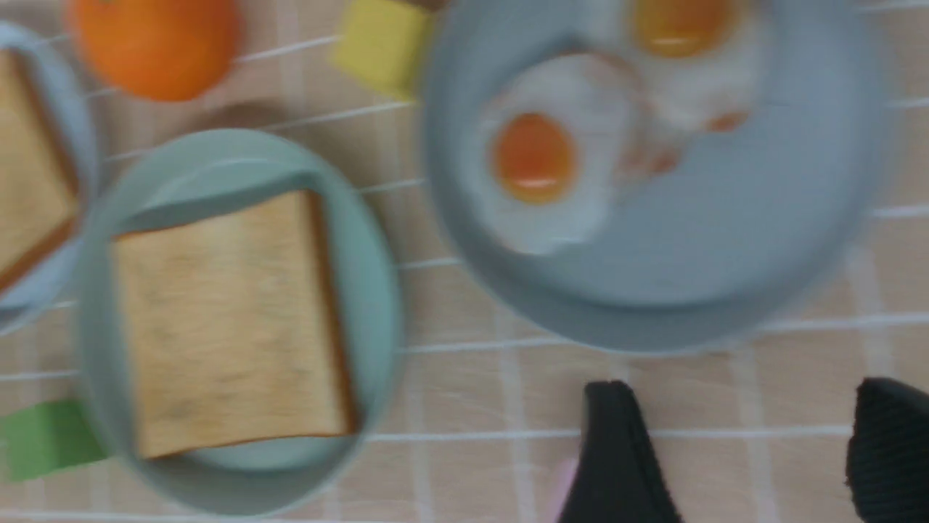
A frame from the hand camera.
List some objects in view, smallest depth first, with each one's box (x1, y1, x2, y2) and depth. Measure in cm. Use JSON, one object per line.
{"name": "gray plate", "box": [423, 0, 895, 353], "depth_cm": 26.6}
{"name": "fried egg", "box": [583, 0, 771, 132], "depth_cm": 26.7}
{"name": "fried egg", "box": [463, 53, 659, 255], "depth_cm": 27.5}
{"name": "yellow block", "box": [330, 0, 432, 100], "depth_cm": 28.8}
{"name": "orange fruit", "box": [67, 0, 241, 101], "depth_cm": 31.1}
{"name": "slice of bread", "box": [112, 191, 356, 458], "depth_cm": 32.0}
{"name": "green block", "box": [2, 400, 107, 482], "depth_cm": 33.4}
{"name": "light green plate", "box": [76, 130, 402, 516], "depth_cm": 34.7}
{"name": "slice of bread", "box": [0, 49, 79, 293], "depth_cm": 36.0}
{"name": "gray plate", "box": [0, 22, 101, 336], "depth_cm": 37.9}

